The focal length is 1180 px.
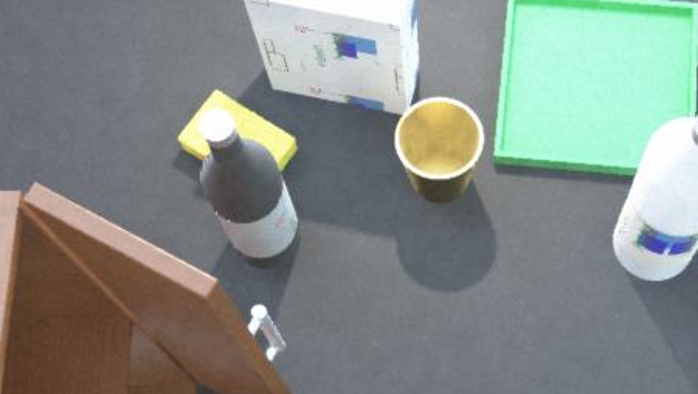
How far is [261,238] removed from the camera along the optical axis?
1.215 meters

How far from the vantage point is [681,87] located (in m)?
1.343

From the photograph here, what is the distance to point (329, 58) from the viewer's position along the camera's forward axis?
1273 mm

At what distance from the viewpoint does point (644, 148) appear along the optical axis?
4.330 feet

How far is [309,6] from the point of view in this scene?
1.179 meters

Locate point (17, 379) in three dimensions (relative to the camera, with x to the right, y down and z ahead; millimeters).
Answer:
(-276, 152, 994)

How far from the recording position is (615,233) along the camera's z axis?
1277 millimetres

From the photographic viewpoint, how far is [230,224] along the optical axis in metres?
1.181

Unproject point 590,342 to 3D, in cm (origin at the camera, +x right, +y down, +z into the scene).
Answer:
(25.9, 15.6, 124.9)

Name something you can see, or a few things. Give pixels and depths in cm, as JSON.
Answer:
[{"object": "bottle", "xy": [248, 194], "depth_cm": 112.3}, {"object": "box", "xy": [334, 28], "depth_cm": 120.7}, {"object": "tray", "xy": [593, 79], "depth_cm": 135.5}, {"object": "cup", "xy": [439, 148], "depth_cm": 133.0}]

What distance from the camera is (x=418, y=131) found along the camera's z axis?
128.3 centimetres
